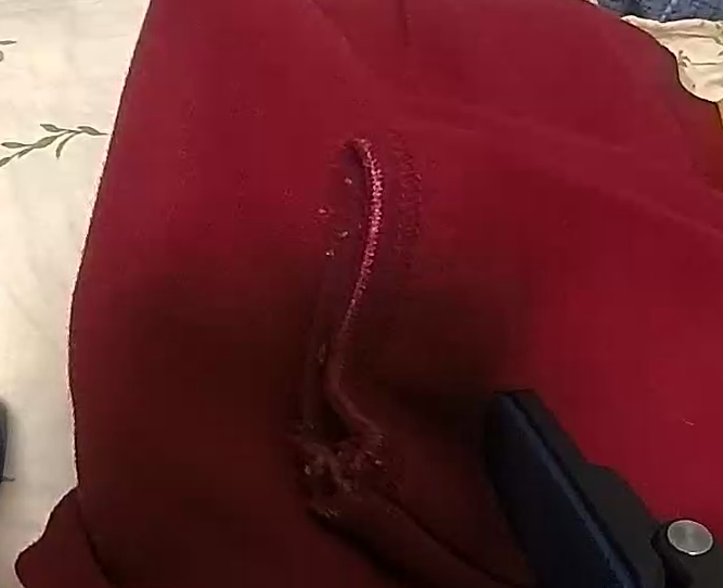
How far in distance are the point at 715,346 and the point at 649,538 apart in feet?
0.236

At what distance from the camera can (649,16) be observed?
274mm

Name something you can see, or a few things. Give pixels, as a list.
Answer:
- dark red garment (556, 257)

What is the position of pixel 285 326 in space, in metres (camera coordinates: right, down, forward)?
(-0.012, 0.005, 0.108)

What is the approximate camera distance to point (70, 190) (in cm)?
14.0

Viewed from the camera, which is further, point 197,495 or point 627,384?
point 627,384

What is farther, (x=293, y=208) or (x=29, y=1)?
(x=29, y=1)

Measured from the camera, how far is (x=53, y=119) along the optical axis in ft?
0.497

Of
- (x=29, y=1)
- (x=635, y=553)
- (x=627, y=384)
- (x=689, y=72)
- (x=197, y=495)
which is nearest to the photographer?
(x=635, y=553)

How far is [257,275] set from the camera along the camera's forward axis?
108 millimetres

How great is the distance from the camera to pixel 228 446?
0.100 meters

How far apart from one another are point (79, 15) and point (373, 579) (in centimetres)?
17.6

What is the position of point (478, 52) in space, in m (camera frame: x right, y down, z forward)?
(0.031, -0.060, 0.161)

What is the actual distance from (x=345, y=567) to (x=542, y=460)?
0.111ft

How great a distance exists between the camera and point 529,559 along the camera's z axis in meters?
0.096

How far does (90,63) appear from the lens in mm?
165

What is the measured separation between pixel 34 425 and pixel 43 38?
0.394 ft

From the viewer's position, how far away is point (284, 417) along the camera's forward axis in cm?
10.6
